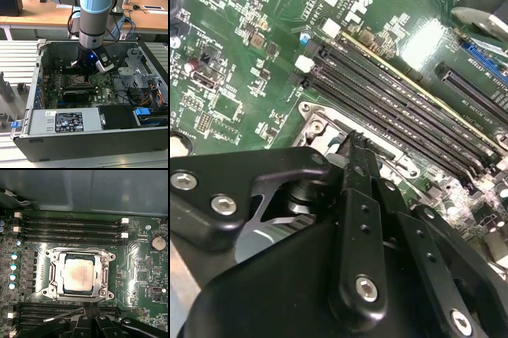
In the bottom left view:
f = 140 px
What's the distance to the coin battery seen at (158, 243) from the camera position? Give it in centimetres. 20.1 centimetres
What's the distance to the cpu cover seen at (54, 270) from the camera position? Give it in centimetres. 19.8 centimetres
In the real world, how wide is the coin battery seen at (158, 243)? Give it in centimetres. 2.3 centimetres
